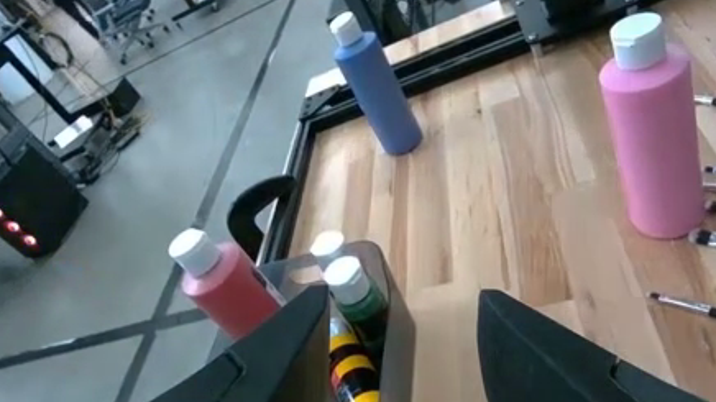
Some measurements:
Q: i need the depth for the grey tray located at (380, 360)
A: The depth is 39.4 cm.
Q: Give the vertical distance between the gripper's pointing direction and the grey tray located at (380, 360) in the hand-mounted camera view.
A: Jog 17.0 cm down.
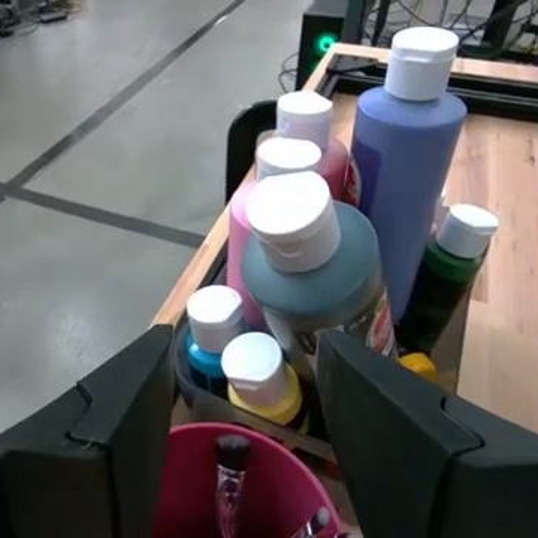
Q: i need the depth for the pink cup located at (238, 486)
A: The depth is 16.4 cm.
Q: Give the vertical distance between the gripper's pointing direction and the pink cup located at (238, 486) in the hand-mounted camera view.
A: Jog 6.9 cm down.
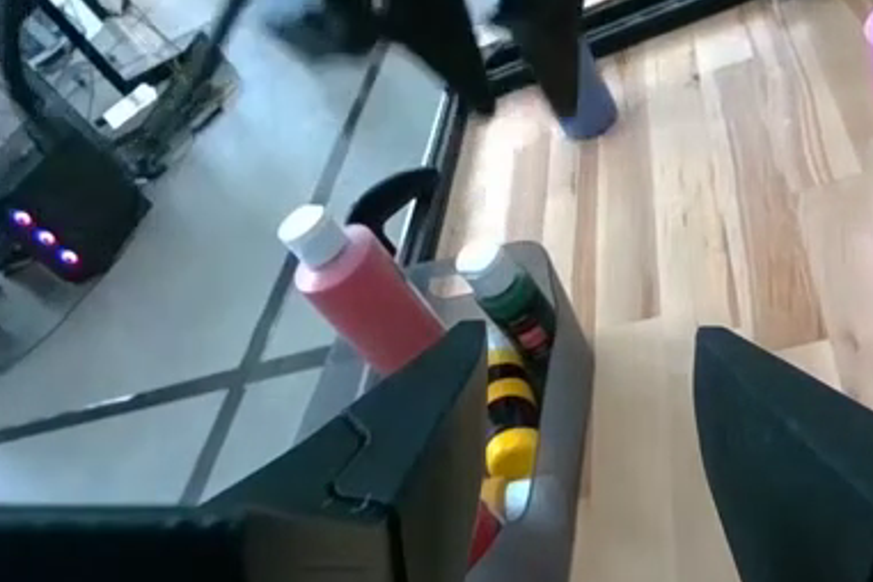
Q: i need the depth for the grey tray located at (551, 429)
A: The depth is 37.9 cm.
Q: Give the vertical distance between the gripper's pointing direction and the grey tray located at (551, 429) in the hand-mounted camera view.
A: Jog 16.4 cm down.
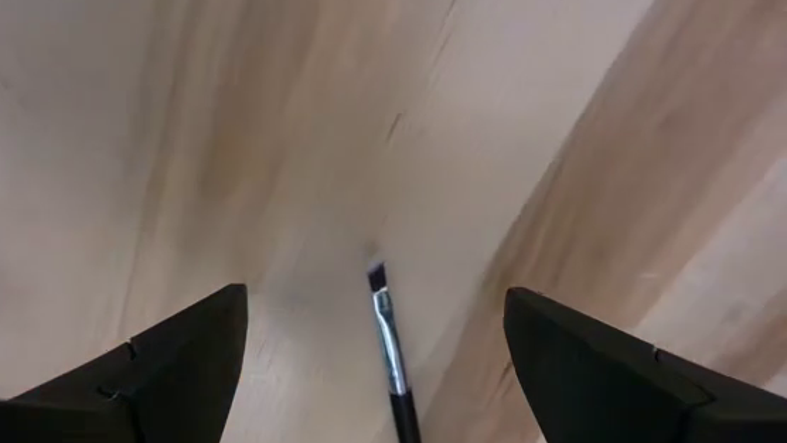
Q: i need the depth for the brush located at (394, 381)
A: The depth is 12.2 cm.
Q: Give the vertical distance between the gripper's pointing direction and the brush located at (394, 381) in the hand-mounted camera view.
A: Jog 2.3 cm down.
